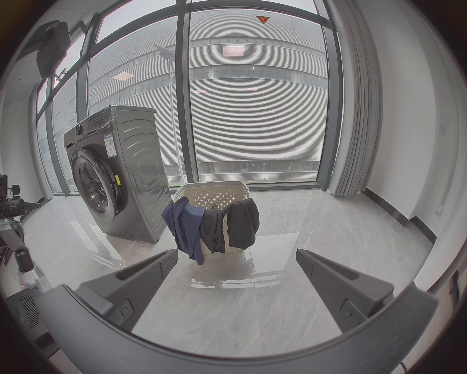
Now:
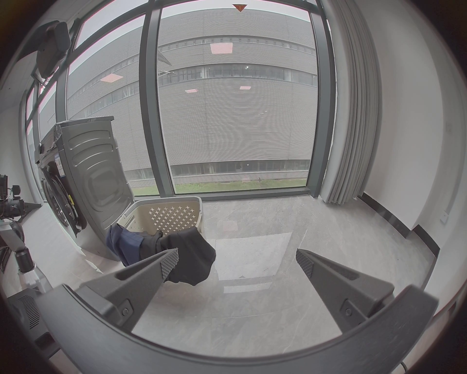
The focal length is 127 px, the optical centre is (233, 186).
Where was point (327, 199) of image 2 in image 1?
[334, 192]
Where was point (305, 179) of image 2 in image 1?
[315, 175]
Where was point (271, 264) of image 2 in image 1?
[295, 239]
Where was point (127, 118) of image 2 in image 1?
[158, 114]
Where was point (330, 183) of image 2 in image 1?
[338, 178]
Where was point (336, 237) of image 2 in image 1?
[344, 221]
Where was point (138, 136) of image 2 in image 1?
[169, 131]
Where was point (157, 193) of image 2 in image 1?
[182, 184]
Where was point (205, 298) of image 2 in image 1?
[246, 267]
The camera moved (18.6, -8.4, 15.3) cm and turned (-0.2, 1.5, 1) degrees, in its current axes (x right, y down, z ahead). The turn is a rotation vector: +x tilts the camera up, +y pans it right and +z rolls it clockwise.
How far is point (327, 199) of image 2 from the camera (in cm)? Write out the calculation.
Match in image 1: (334, 192)
Lens distortion: too large to triangulate
Depth ~ 101.3 cm
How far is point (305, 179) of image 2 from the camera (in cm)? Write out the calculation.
Match in image 1: (315, 175)
Lens distortion: too large to triangulate
Depth ~ 126.0 cm
